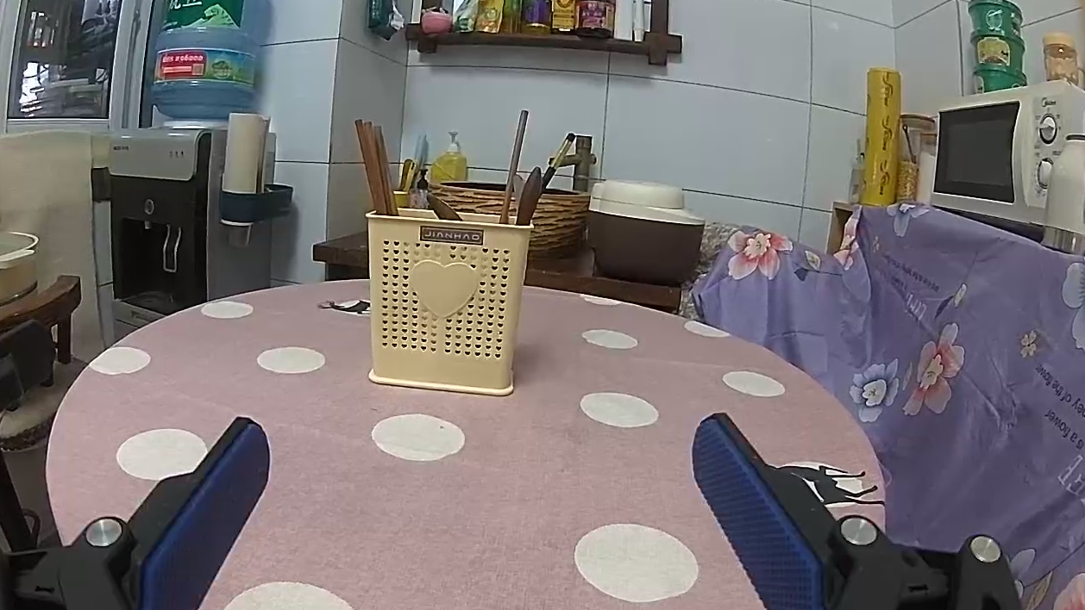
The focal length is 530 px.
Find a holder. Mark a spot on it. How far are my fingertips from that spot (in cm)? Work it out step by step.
Where the fingertips would meet: pixel (484, 415), depth ≈ 12.9 cm
Holder: pixel (444, 282), depth ≈ 45.7 cm
Ahead = object depth − fingertip depth = 45.7 − 12.9 = 32.8 cm
Right of the fingertips ≈ -3.2 cm
Down from the fingertips ≈ -2.6 cm
Distance = √(ahead² + right² + down²) = √(32.8² + (-3.2)² + (-2.6)²) = 33.1 cm
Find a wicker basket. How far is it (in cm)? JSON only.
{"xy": [559, 220], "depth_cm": 111.6}
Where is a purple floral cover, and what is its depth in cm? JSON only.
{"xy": [918, 348], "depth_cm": 71.4}
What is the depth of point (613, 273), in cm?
102.0
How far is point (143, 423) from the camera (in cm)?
34.9
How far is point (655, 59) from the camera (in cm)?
131.5
